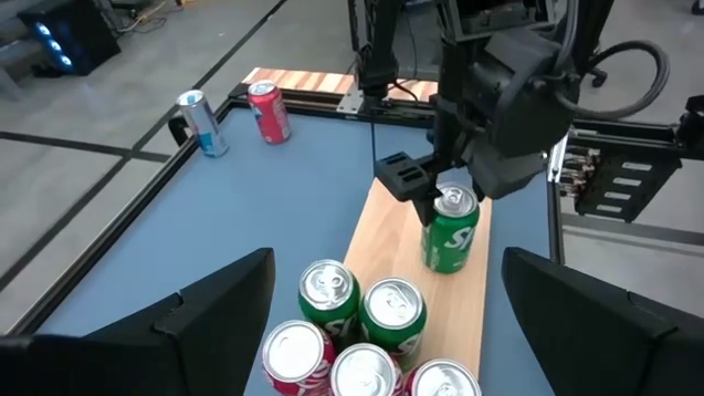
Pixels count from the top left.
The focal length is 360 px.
how far past the surface at (x=472, y=14) is the surface at (x=52, y=167), depth-wise
Answer in metres. Leave out the unit. Answer: 2.06
I need to know: is the surface at (x=315, y=94) nearer the camera than the surface at (x=46, y=303) is? Return a boolean. Answer: False
Need depth of the surface at (x=90, y=89) from the camera. Answer in metres. Leave out the unit. Answer: 3.05
Order the surface at (x=175, y=51) and the surface at (x=35, y=134) by distance to the camera: which is closest? Answer: surface at (x=35, y=134)
